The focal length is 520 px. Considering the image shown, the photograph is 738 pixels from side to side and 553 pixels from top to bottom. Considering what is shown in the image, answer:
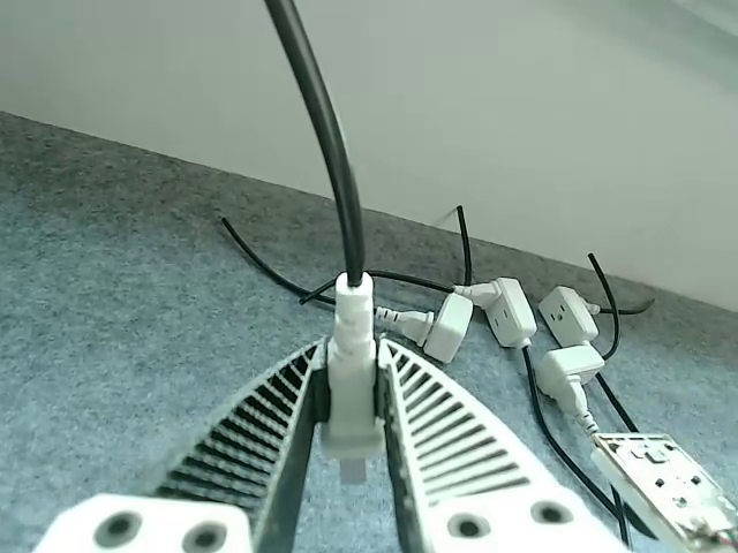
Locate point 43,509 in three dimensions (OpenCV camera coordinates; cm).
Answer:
(-12.8, 9.1, 20.4)

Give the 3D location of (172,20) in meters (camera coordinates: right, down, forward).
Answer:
(-0.130, -0.171, 0.346)

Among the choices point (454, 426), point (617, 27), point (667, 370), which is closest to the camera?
point (454, 426)

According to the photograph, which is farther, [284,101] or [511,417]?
[284,101]

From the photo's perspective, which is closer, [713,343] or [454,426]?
[454,426]

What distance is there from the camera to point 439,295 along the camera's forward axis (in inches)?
16.17

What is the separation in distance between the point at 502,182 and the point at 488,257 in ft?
0.226

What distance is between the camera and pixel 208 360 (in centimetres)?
28.4

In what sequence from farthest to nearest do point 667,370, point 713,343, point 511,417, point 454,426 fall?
point 713,343 → point 667,370 → point 511,417 → point 454,426

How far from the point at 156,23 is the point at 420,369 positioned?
33.2cm

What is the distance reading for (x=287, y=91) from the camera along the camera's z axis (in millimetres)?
387

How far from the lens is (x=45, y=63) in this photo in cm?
35.4

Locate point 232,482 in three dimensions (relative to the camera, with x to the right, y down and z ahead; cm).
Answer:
(-2.2, 3.4, 8.6)

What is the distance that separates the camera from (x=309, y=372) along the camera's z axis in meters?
0.123

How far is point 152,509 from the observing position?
2.84 inches

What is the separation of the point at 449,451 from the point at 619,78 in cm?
40.7

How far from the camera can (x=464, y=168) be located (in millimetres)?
447

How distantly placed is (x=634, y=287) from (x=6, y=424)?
54.8cm

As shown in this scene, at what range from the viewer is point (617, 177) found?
47.1 centimetres

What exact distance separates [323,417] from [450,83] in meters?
0.330

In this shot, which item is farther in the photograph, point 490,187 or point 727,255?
point 727,255

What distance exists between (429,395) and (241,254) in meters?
0.270

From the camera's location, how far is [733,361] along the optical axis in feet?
1.687
